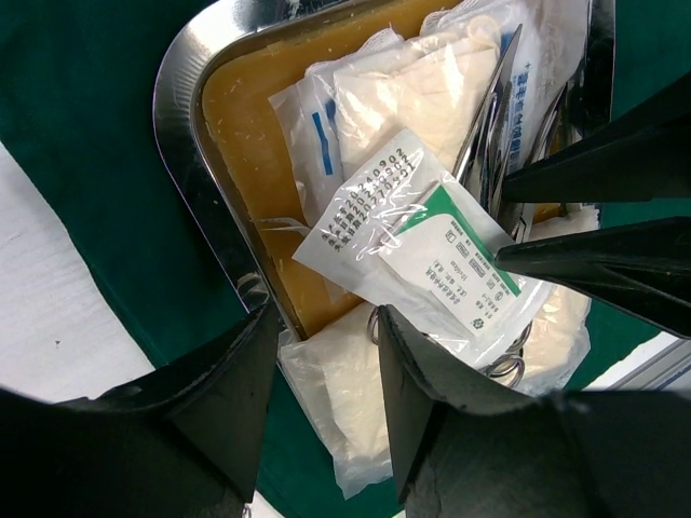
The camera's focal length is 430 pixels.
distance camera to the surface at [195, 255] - 0.155m.
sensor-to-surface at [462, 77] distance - 0.149m.
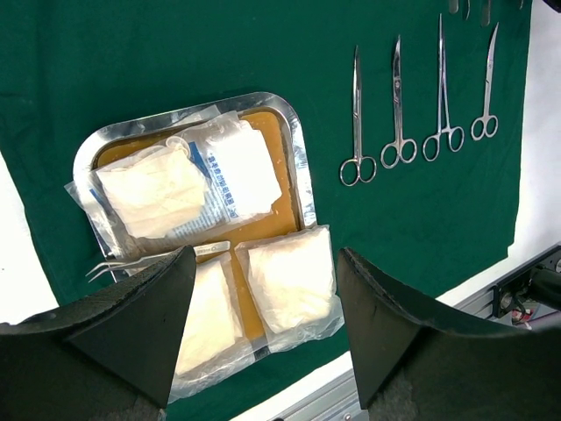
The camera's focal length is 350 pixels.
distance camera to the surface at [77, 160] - 0.240m.
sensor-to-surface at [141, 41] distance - 0.247m.
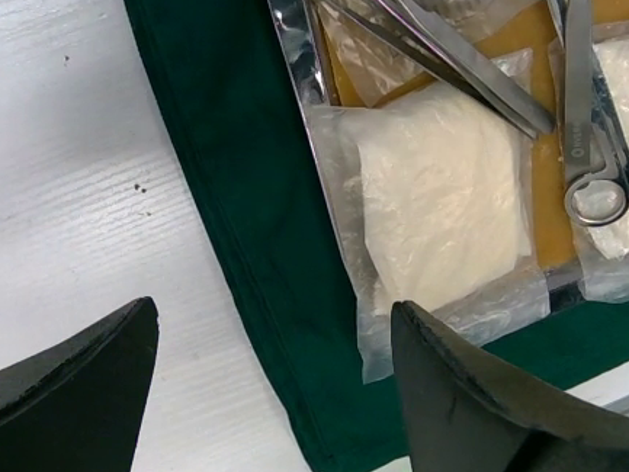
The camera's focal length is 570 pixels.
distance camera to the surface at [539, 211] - 0.262m.
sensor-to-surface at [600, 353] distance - 0.318m.
